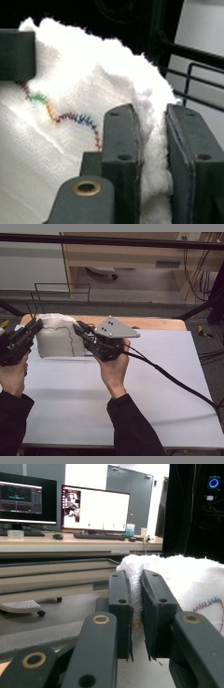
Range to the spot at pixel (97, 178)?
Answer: 7.2 cm
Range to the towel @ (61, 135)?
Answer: 15.9 cm
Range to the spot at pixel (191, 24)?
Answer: 162.0 cm
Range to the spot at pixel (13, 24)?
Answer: 133.0 cm
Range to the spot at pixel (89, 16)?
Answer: 148.6 cm
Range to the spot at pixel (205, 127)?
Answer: 9.3 cm
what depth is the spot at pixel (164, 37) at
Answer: 144.7 cm
